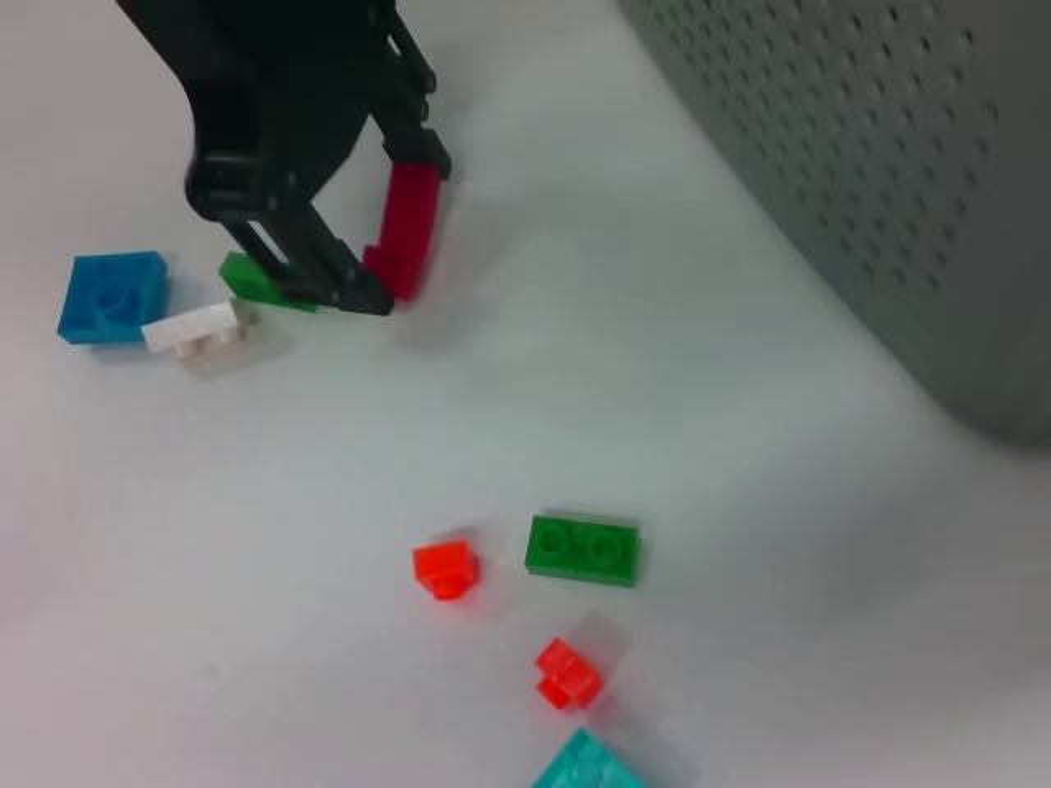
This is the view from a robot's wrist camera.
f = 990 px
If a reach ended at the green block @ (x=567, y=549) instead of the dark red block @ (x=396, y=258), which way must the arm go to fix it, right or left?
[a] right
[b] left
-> b
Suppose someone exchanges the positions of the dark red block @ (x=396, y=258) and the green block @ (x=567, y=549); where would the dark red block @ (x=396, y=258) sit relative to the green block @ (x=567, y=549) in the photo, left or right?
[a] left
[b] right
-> b
